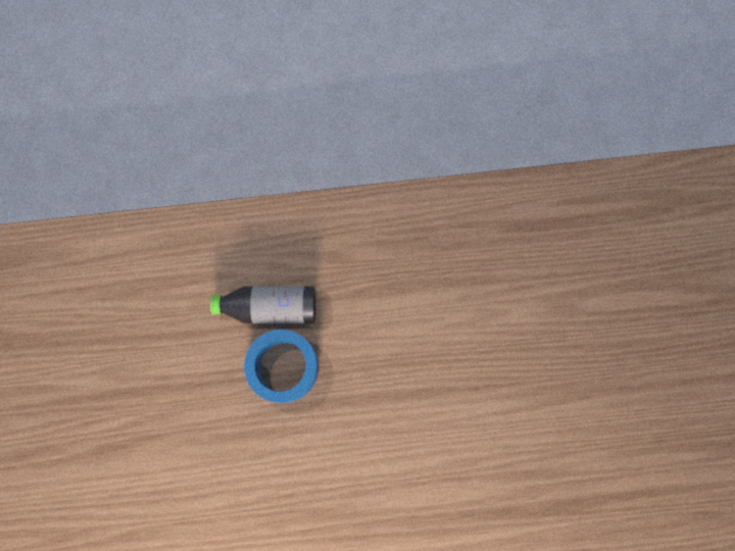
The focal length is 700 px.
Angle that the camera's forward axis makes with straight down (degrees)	11
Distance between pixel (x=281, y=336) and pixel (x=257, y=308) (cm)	5.4
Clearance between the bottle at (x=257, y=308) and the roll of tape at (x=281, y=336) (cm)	1.2
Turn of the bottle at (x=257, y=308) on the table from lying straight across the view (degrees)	0
